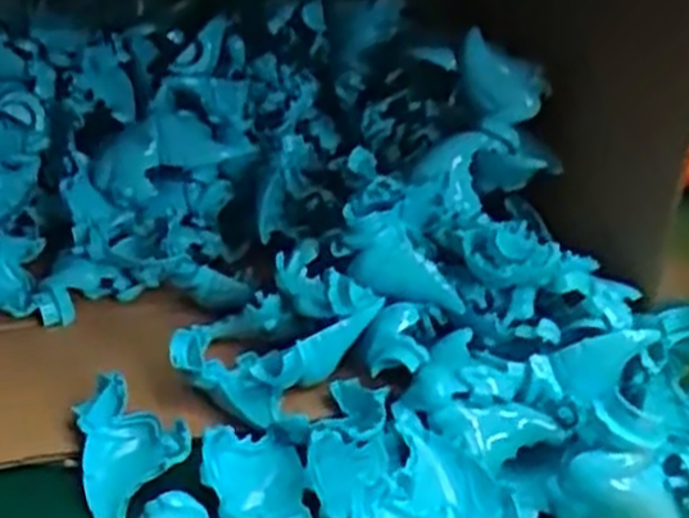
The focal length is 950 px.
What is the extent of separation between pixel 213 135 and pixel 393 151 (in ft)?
0.385

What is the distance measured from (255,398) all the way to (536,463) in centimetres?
14.5

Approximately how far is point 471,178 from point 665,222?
11.5 centimetres

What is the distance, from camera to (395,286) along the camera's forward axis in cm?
51.6

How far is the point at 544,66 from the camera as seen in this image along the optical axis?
0.595 meters

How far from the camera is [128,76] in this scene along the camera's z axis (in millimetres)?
617

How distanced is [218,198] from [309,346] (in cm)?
16.3

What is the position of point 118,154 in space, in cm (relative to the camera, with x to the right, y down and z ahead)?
(-14.0, -6.5, 58.0)

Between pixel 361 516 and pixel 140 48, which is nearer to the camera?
pixel 361 516

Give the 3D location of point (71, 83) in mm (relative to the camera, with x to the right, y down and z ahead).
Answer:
(-174, -112, 593)

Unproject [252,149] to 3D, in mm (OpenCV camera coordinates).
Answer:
(-60, -70, 610)

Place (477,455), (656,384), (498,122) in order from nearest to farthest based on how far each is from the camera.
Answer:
(477,455) < (656,384) < (498,122)

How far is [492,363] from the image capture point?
493mm

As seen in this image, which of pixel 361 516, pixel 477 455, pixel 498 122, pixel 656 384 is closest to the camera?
pixel 361 516

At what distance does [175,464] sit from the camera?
425mm

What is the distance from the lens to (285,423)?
458 mm

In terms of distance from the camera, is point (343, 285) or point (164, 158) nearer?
point (343, 285)

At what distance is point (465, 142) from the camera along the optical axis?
581 millimetres

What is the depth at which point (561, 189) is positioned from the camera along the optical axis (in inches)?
23.01

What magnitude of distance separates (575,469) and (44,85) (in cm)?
39.1

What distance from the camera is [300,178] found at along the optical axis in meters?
0.624

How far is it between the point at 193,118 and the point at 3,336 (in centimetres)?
18.2

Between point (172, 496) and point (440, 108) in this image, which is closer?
point (172, 496)
